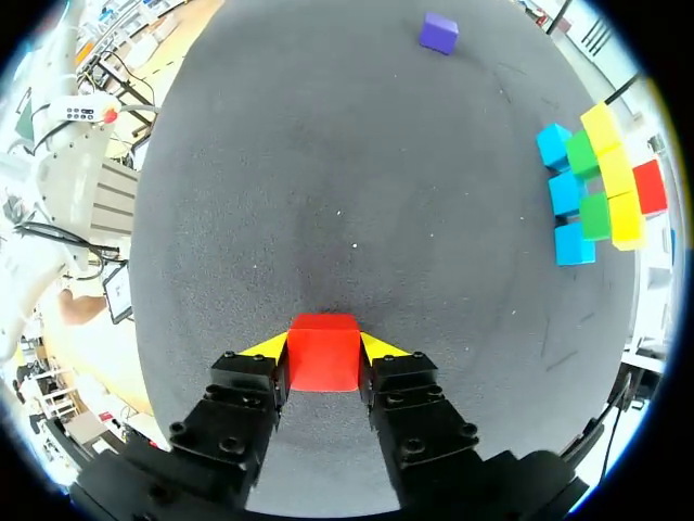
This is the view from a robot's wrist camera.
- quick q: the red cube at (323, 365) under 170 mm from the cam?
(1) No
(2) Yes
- (2) Yes
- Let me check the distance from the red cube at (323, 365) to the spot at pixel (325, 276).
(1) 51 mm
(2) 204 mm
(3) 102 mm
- (1) 51 mm
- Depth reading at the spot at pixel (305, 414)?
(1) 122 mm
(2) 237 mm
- (1) 122 mm
